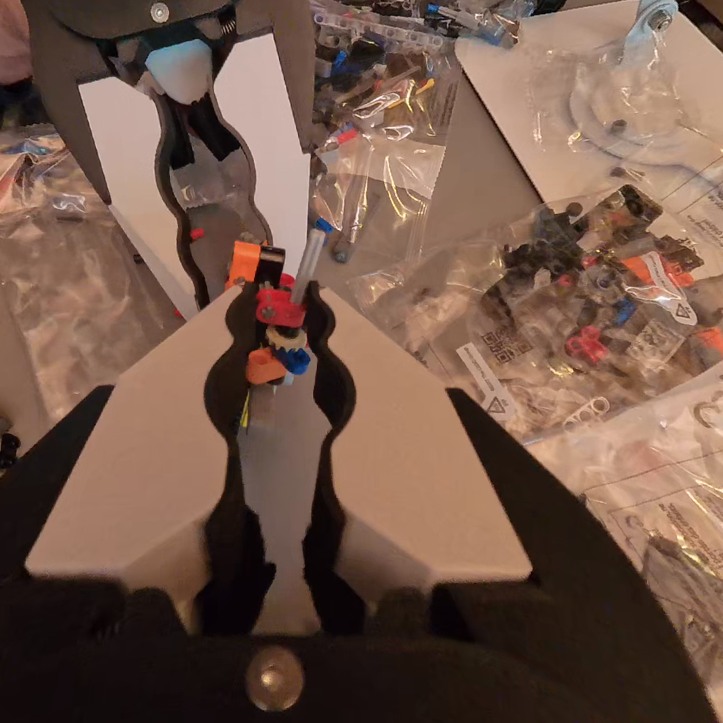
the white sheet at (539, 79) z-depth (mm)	332
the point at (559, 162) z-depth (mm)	307
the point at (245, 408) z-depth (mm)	199
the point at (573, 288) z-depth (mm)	257
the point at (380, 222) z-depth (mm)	274
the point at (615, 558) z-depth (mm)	73
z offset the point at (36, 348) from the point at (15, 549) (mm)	159
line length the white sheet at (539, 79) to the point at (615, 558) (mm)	342
